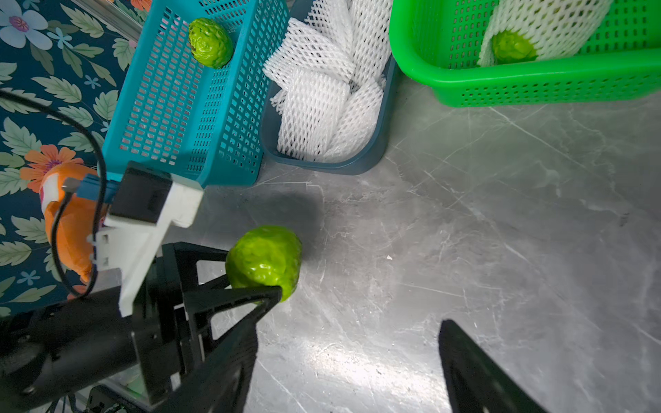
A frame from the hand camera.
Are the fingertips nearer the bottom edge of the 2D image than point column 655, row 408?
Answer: No.
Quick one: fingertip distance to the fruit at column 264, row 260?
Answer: About 5.5 inches from the fruit at column 264, row 260.
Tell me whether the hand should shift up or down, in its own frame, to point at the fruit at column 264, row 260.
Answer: It's down in the gripper's frame.
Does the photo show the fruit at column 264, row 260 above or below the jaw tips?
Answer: The fruit at column 264, row 260 appears above the jaw tips in the photo.
